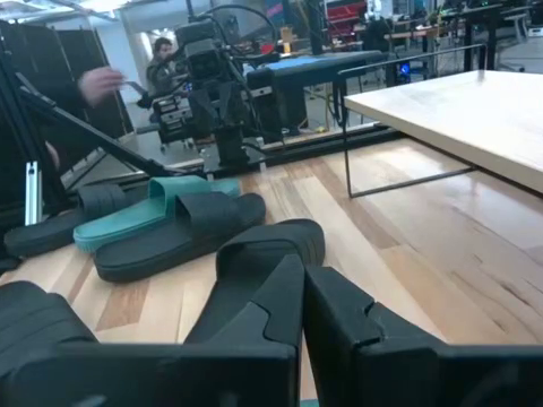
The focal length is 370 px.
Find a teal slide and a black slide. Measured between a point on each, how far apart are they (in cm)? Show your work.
Teal slide: pixel (120, 225), depth ≈ 53.7 cm
Black slide: pixel (213, 215), depth ≈ 46.8 cm
Gap across the image ≈ 14.7 cm
Depth gap = 53.7 - 46.8 = 6.9 cm
Total distance = √(gap across the image² + depth gap²) = √(14.7² + 6.9²) = 16.2 cm
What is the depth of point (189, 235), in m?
0.465
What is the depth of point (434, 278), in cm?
35.3
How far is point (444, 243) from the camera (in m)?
0.403
